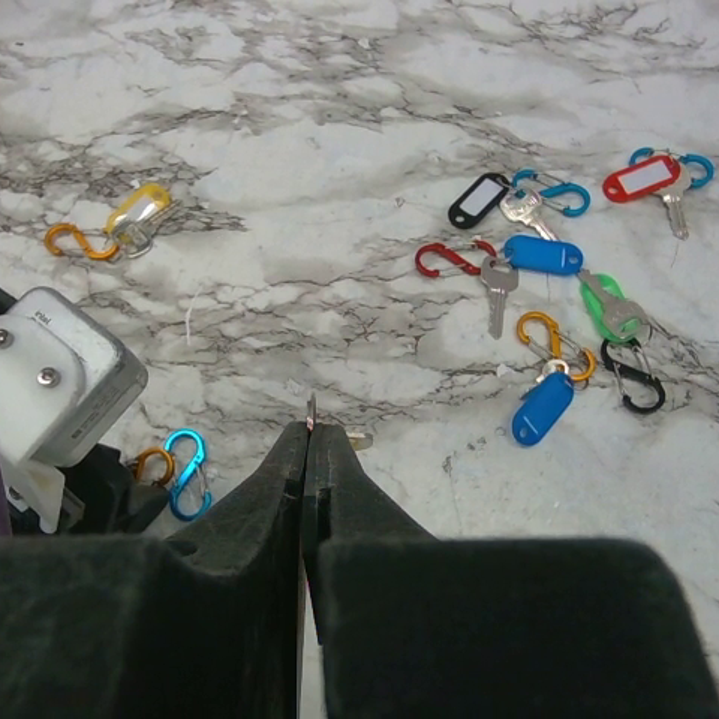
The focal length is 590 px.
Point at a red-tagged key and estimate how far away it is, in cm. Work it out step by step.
Position in the image: (655, 173)
Edge pixels: (605, 195), (678, 163)
Apparent size = sqrt((678 - 605)^2 + (195 - 163)^2) = 80 px
Physical size ≈ 4.9 cm
Distance = focal length * physical size / apparent size = 590 * 4.9 / 80 = 36.1 cm
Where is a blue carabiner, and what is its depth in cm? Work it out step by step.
Position in the image: (554, 187)
Edge pixels: (517, 172), (588, 208)
Apparent size = sqrt((588 - 517)^2 + (208 - 172)^2) = 80 px
Physical size ≈ 5.1 cm
Distance = focal length * physical size / apparent size = 590 * 5.1 / 80 = 37.6 cm
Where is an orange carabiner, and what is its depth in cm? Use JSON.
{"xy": [65, 228], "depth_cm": 39.8}
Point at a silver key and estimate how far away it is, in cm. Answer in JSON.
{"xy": [498, 276], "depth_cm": 36.4}
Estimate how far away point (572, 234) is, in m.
0.38
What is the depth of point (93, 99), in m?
0.45
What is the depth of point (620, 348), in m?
0.34
